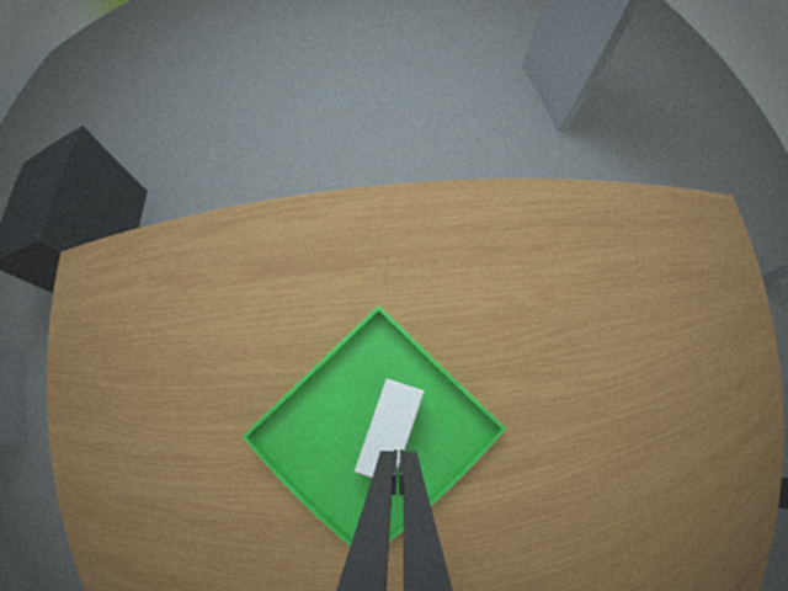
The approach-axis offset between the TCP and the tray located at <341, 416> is 8.3 cm.
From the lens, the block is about 18.2 cm away.
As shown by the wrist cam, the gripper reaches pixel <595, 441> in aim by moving down.
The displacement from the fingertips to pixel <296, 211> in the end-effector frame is 8.4 cm to the left, 13.7 cm up and 12.6 cm forward.
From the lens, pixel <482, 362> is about 22.4 cm away.
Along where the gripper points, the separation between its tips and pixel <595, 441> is 8.4 cm.
